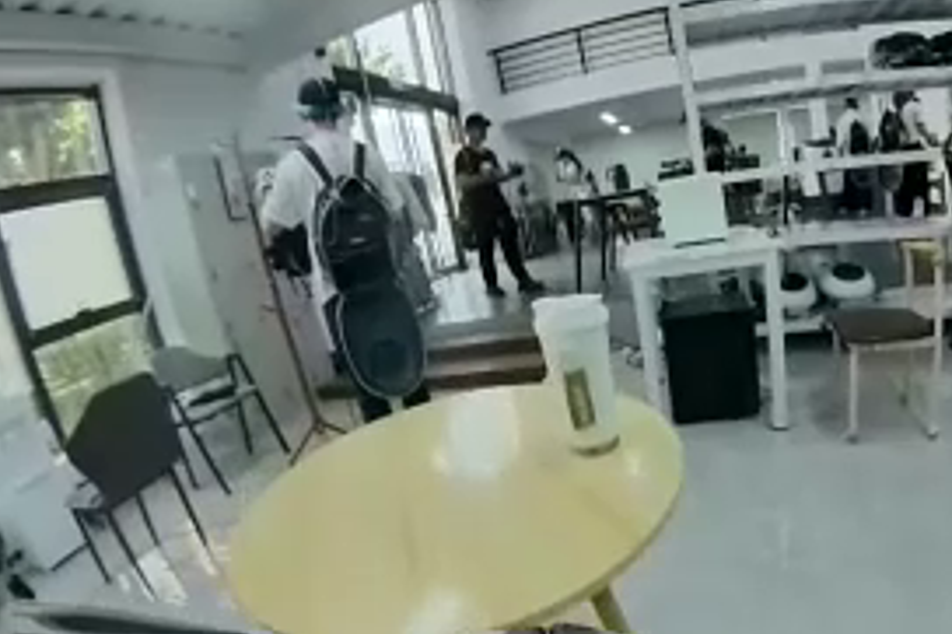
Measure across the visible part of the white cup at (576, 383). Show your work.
Physical size ≈ 18.6 cm
Edges: (568, 295), (582, 449)
Apparent size = √((582 − 568)² + (449 − 295)²) = 155 px
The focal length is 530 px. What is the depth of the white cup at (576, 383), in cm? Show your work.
Depth = focal length × physical size ÷ apparent size = 530 × 18.6 ÷ 155 = 63.6 cm
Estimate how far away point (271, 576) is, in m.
0.524
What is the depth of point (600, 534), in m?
0.510
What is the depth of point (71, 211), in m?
2.571
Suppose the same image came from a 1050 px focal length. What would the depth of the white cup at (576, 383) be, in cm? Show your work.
Depth = focal length × physical size ÷ apparent size = 1050 × 18.6 ÷ 155 = 126.0 cm
